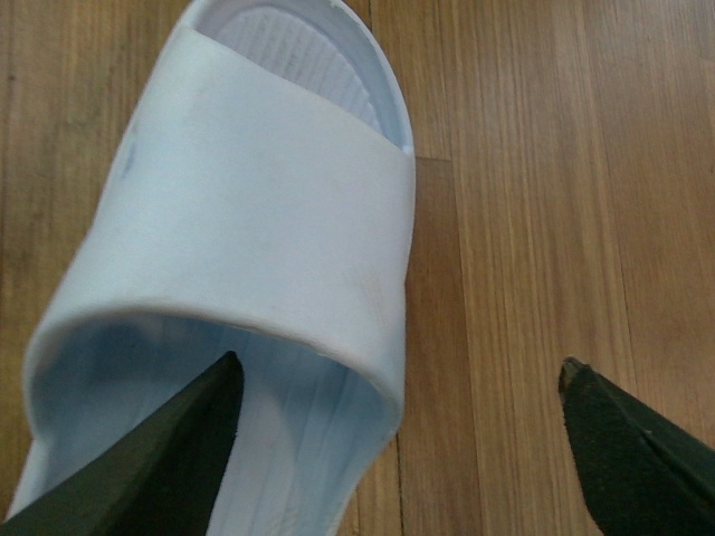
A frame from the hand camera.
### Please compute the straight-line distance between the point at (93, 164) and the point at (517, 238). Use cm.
17.1 centimetres

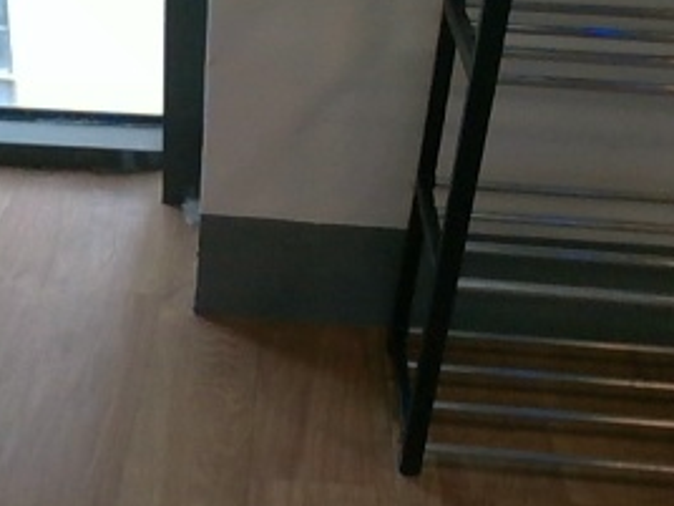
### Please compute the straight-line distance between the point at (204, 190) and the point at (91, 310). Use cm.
19.4 centimetres

